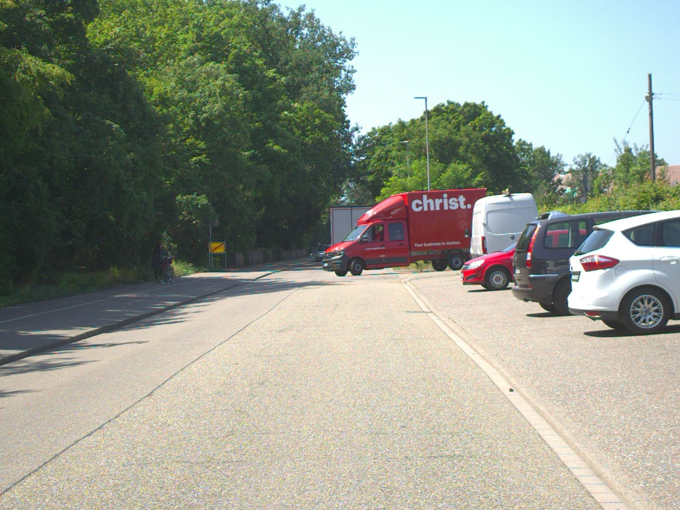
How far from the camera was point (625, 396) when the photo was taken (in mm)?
12962

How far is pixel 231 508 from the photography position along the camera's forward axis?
8169 millimetres

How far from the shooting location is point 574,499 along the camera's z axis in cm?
837

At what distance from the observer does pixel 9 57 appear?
39831 mm

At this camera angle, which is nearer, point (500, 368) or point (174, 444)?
point (174, 444)

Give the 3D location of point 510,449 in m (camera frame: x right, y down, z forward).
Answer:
(1.18, 1.34, 10.25)

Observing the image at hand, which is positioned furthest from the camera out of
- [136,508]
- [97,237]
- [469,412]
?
[97,237]

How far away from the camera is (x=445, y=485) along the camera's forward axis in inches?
350

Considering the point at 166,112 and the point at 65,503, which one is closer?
the point at 65,503

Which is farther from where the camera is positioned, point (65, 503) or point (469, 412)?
point (469, 412)

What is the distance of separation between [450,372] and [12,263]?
27183 millimetres

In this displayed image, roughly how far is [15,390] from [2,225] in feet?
80.8

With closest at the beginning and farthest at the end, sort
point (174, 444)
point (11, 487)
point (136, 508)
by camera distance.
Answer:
point (136, 508), point (11, 487), point (174, 444)

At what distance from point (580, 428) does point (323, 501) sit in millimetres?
3385

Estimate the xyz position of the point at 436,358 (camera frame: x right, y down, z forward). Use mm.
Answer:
(1158, 1239, 17823)

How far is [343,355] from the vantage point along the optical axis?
18.6 meters

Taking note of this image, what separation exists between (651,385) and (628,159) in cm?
6506

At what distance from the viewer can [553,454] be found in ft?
32.9

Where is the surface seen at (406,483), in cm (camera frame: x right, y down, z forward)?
(41, 138, 898)

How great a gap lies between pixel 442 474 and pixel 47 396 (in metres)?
6.82

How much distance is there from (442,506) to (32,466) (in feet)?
10.6

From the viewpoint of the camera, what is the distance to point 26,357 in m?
22.2

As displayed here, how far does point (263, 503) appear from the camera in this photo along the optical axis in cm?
829
